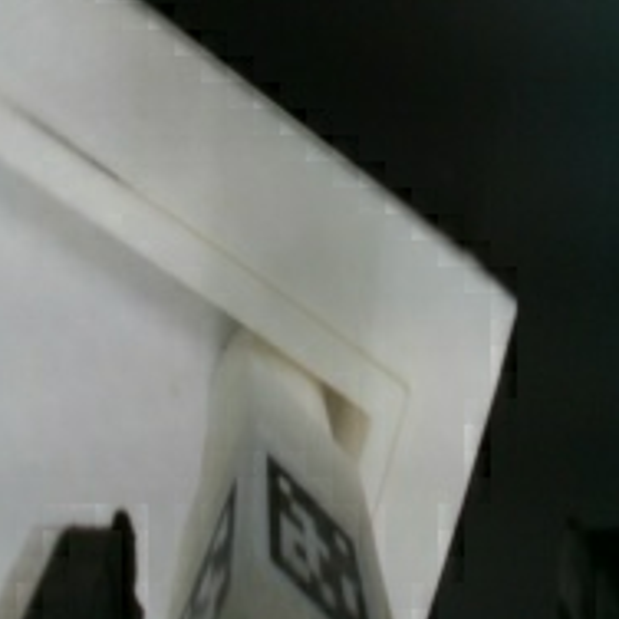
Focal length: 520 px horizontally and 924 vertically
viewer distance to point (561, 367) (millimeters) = 161
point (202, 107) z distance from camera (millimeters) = 110
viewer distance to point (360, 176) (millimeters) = 119
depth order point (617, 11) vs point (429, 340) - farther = point (617, 11)
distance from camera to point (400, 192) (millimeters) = 146
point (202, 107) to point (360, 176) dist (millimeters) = 36
